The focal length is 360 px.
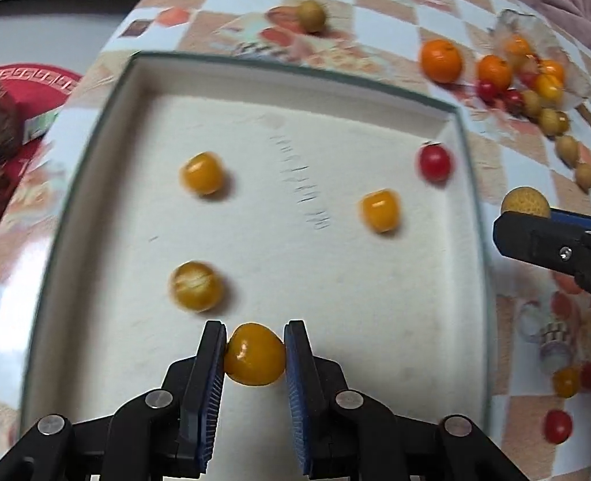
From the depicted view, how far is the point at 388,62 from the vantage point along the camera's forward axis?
0.859 feet

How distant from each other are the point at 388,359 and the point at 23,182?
23.9 cm

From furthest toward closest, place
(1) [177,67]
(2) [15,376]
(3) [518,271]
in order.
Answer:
(3) [518,271], (1) [177,67], (2) [15,376]

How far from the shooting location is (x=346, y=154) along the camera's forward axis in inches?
8.37

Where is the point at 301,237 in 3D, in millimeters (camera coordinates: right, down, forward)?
(3, -2, 186)

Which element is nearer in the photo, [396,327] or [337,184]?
[396,327]

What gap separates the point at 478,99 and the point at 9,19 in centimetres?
169.5

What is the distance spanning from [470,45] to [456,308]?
0.940 ft

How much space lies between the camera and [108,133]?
0.167 metres

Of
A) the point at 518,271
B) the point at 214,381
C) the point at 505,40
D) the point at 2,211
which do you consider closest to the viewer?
the point at 214,381

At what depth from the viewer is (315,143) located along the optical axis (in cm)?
21.1

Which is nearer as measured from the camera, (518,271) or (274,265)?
(274,265)

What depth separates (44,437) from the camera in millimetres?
53

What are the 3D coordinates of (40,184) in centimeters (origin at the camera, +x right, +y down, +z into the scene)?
(-15.5, -3.5, 17.4)

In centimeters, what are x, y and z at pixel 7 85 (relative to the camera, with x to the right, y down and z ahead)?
(-47.4, -26.5, 40.9)

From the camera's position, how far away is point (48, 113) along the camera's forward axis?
1.293 feet

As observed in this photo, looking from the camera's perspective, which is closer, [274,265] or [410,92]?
[274,265]

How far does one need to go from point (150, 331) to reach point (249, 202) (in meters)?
0.084

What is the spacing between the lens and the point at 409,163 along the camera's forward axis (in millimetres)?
221

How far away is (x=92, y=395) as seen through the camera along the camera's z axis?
0.139 meters

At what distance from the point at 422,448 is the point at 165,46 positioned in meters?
0.282

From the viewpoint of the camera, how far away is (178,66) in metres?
0.188

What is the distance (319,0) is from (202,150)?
0.693 feet
